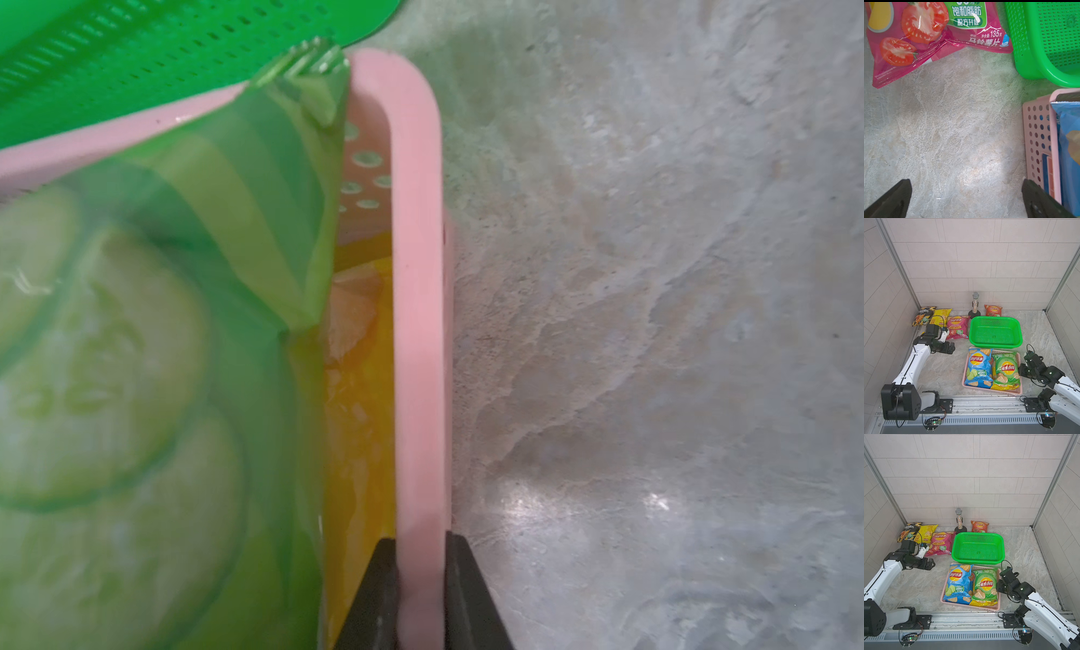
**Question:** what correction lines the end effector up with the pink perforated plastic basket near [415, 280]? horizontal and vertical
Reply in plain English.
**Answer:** To face the pink perforated plastic basket near [415, 280] head-on, the hand should translate 0.002 meters left and 0.065 meters up.

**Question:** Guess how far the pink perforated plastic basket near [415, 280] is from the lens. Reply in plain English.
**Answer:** The pink perforated plastic basket near [415, 280] is at a depth of 0.076 meters.

